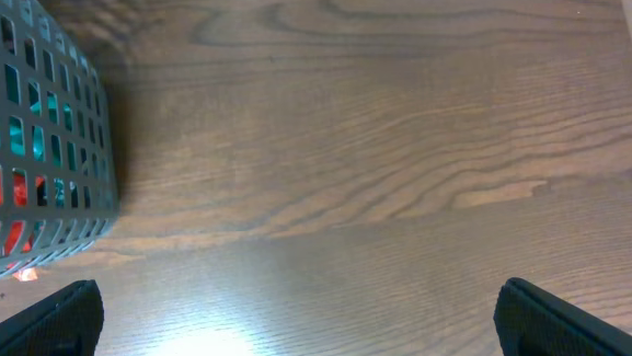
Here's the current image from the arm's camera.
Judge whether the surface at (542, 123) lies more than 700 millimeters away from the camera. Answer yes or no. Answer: No
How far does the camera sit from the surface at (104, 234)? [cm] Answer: Looks like 40 centimeters.
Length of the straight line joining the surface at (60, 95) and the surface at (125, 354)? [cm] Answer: About 28 centimeters apart.
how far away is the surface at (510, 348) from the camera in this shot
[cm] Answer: Roughly 9 centimeters from the viewpoint.
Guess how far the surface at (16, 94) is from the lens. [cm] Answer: Somewhere near 23 centimeters.
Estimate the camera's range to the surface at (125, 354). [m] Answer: It's 0.38 meters away.
